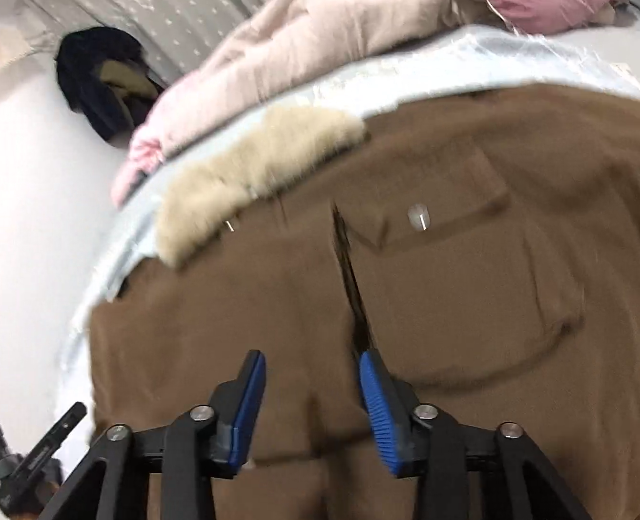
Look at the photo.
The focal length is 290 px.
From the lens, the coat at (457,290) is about 14.7 cm away.
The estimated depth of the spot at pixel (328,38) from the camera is 44.9 cm.
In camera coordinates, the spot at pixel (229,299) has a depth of 22.1 cm.
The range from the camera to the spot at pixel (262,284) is 21.1 cm.
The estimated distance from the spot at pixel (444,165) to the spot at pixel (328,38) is 44.3 cm.
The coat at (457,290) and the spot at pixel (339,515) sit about 13.5 cm from each other.
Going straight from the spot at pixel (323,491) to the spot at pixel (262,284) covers 14.4 cm.
